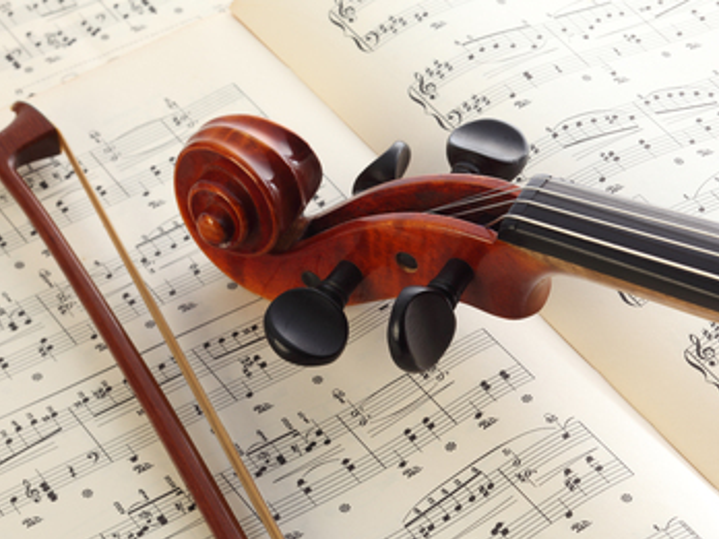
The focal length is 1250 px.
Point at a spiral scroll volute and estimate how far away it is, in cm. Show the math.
Position in the image: (244, 184)
Endpoints: (178, 201), (321, 166)
Size in pixels = √((321 - 178)² + (201 - 166)²) = 147 px
Real size ≈ 4.1 cm
Depth = focal length · real size / size in pixels = 1250 · 4.1 / 147 = 34.9 cm
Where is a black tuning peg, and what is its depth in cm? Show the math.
Position in the image: (426, 319)
Endpoints: (399, 366), (459, 261)
Size in pixels = √((459 - 399)² + (366 - 261)²) = 121 px
Real size ≈ 3.2 cm
Depth = focal length · real size / size in pixels = 1250 · 3.2 / 121 = 33.1 cm
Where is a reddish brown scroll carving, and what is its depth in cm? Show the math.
Position in the image: (362, 232)
Endpoints: (176, 182), (552, 269)
Size in pixels = √((552 - 176)² + (269 - 182)²) = 386 px
Real size ≈ 10.8 cm
Depth = focal length · real size / size in pixels = 1250 · 10.8 / 386 = 35.0 cm
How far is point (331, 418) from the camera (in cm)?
36.8
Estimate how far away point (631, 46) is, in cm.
43.7
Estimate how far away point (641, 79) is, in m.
0.428
